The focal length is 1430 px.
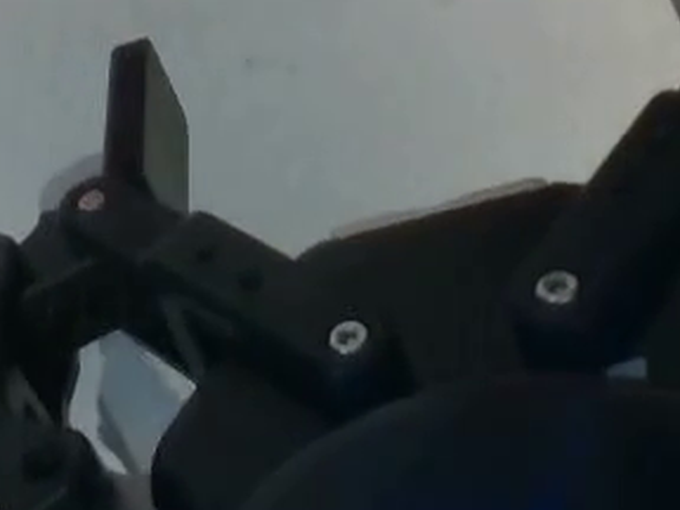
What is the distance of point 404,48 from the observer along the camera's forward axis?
0.48 metres

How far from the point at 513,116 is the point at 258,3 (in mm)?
101

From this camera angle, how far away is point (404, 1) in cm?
47.0

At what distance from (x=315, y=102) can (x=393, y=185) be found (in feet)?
0.15

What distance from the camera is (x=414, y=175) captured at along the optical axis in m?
0.52

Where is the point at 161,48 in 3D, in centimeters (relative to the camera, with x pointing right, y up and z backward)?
(-5.9, 6.9, -47.4)

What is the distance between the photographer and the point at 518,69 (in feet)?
1.61

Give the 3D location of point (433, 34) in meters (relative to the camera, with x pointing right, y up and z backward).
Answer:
(0.031, 0.074, -0.479)

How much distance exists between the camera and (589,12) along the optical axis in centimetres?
47.9

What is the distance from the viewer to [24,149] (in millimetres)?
496

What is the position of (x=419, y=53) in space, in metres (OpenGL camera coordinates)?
(0.027, 0.068, -0.484)

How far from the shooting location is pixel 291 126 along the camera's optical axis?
1.638 feet

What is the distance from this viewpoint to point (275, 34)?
0.47 metres

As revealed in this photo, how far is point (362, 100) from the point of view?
1.622 feet
